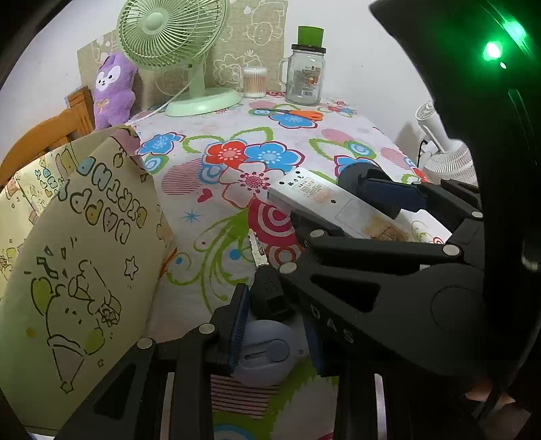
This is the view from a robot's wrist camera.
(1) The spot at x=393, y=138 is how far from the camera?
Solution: 0.611 meters.
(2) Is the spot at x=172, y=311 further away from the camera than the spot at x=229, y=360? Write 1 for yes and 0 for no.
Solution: 1
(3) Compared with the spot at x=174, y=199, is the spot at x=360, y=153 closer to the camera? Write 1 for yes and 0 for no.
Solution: 0
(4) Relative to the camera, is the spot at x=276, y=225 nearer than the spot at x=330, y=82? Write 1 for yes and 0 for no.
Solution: 1
